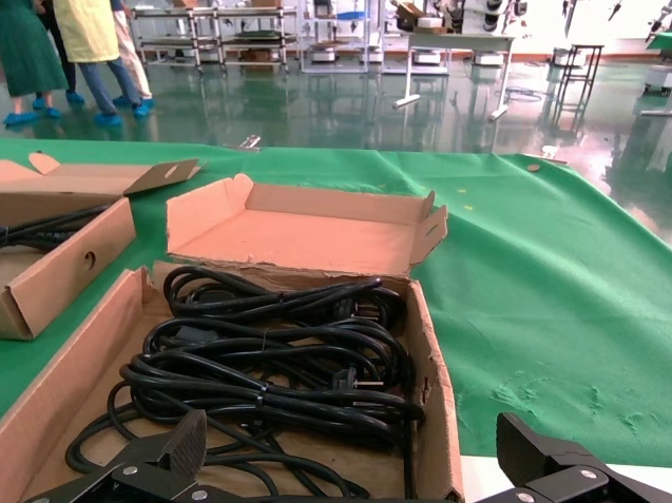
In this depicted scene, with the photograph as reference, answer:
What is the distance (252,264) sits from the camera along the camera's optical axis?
1.213ft

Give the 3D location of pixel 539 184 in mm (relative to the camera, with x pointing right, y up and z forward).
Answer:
(297, 99, 598)

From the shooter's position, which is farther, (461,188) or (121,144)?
(121,144)

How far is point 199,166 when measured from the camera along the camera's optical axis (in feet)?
2.208

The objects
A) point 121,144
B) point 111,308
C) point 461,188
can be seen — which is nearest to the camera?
point 111,308

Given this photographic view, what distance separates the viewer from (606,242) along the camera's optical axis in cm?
46.2

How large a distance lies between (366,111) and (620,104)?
2.168m

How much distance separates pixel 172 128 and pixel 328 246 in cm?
314.0

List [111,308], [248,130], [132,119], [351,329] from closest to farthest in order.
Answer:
[351,329], [111,308], [248,130], [132,119]

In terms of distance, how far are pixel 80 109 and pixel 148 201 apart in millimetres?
3889

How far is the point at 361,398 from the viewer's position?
24.5cm

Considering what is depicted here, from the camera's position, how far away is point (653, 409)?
0.277 meters

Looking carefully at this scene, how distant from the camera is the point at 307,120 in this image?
3.251 meters

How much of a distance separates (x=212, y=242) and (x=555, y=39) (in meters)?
5.016

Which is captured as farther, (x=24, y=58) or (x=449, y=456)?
(x=24, y=58)

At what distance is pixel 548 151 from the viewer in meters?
2.588

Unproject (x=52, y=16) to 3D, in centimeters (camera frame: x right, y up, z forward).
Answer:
(-228.6, 189.7, 331.7)

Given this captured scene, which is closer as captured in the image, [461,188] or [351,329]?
[351,329]

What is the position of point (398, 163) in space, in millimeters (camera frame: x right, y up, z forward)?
(101, 142, 670)

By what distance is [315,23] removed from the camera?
4.669m

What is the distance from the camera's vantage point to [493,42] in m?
2.781

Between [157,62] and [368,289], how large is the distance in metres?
5.530

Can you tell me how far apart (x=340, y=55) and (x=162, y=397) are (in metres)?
5.222
